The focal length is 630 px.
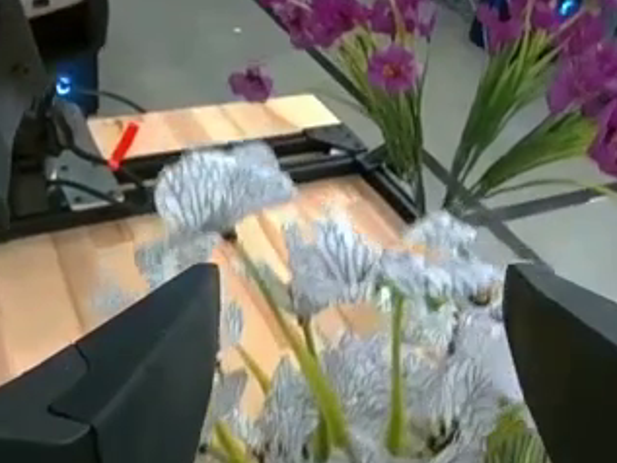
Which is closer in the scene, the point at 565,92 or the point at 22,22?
the point at 22,22

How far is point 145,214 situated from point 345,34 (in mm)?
304

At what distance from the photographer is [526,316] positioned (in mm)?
99

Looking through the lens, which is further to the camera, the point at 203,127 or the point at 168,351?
the point at 203,127

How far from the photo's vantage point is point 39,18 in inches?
8.71

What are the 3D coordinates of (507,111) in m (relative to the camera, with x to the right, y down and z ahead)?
(0.163, -0.098, 0.508)

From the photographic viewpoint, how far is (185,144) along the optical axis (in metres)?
0.73

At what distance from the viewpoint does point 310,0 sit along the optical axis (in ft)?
1.43

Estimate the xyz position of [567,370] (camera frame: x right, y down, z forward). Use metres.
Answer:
(0.036, 0.019, 0.087)

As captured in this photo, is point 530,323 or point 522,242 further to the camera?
point 522,242

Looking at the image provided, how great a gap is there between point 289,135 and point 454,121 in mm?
2045

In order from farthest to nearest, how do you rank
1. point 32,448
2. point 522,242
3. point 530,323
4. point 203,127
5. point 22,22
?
1. point 522,242
2. point 203,127
3. point 22,22
4. point 530,323
5. point 32,448

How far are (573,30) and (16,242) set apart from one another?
0.51 m

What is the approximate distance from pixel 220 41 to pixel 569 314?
9.735ft

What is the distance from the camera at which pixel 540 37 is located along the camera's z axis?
1.587 feet

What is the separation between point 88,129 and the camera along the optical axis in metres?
0.67

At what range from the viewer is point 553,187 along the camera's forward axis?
2.39m

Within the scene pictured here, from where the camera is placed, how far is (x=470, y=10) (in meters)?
3.74

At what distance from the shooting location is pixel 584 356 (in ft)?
0.27

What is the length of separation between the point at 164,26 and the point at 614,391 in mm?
3091

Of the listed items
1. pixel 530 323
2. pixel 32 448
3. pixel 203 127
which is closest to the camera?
pixel 32 448

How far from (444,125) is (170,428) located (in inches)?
105.26

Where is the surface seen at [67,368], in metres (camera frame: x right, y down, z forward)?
(-0.026, 0.014, 0.068)
